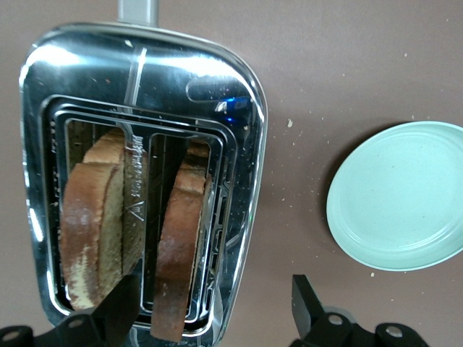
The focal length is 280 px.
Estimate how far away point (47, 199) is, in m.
0.185
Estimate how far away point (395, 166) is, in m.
0.341
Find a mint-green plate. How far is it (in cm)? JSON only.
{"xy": [394, 206], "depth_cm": 35.8}
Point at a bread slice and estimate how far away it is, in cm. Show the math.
Position in the image: (182, 218)
Opposite edges: (160, 237), (196, 244)
Size in the image = √((196 - 160)² + (244 - 237)²) = 37 px
Physical size ≈ 1.9 cm
Distance = focal length · physical size / size in the image = 280 · 1.9 / 37 = 14.4 cm
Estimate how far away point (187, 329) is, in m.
0.217
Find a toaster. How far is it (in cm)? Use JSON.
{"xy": [168, 87], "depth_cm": 15.5}
